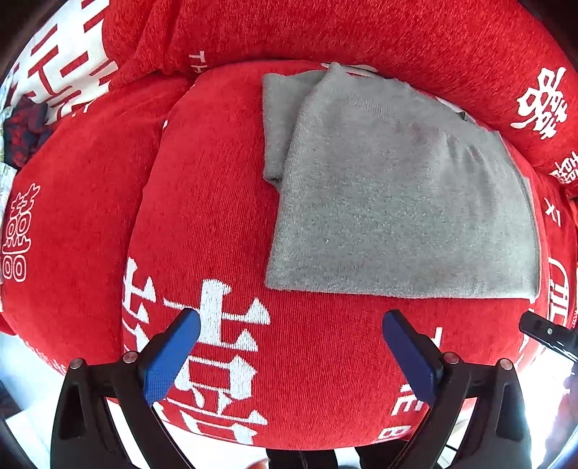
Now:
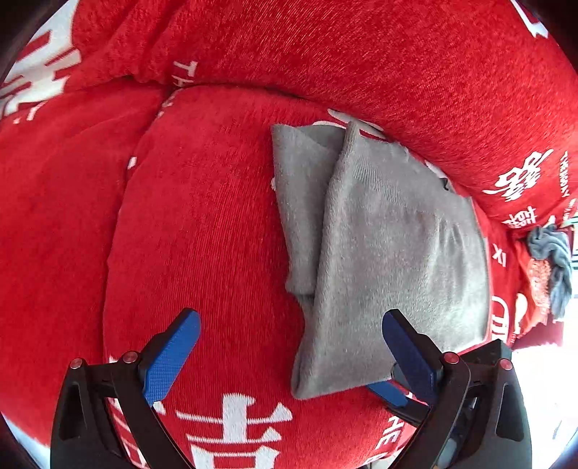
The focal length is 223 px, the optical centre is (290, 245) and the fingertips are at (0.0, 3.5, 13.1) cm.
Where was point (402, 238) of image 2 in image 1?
[391, 141]
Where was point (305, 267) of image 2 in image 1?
[276, 154]
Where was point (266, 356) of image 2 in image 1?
[246, 243]
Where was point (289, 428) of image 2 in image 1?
[266, 335]
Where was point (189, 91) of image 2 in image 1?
[206, 73]
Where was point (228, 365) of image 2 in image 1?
[211, 248]
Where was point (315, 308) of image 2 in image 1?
[282, 185]
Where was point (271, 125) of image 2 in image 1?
[265, 79]
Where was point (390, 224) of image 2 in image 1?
[375, 130]
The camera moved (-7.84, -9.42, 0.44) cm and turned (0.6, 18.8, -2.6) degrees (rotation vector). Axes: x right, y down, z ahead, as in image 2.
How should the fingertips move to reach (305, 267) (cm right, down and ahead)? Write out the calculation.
Same point in image 1: (276, 154)
Lens distortion: small
With the camera's turn undone = (276, 154) rotated by (-0.6, -18.8, 2.6) degrees = (203, 148)
Disparity in y = 148 - 267 = -119 px
Pixels from centre = 148 - 245 = -97 px
Depth = (focal length · move down - pixels from centre · move ahead) / disparity = (223 · (-9.42) - (-97) · 0.44) / (-119) = (-2100.66 - (-42.68)) / (-119) = -2057.98 / (-119) = 17.3 cm
Right of the camera = (x - centre x) · depth / focal length = (305 - 290) · 17.3 / 223 = 1.2 cm
Down from the camera = (y - centre y) · depth / focal length = (267 - 245) · 17.3 / 223 = 1.7 cm
Offset = (right, down, depth) - fingertips = (1.2, 1.7, 17.3) - (0.0, 3.5, 13.1) = (1.2, -1.8, 4.2) cm
Would the fingertips close on that exact spot? no
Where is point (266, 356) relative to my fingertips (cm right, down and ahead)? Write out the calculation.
Same point in image 1: (246, 243)
Lens distortion: too large to triangulate
Depth ≈ 16.2 cm
Right of the camera ≈ -1.9 cm
Down from the camera ≈ 8.9 cm
Offset = (right, down, depth) - fingertips = (-1.9, 8.9, 16.2) - (0.0, 3.5, 13.1) = (-1.9, 5.4, 3.1) cm
Would the fingertips close on that exact spot? no
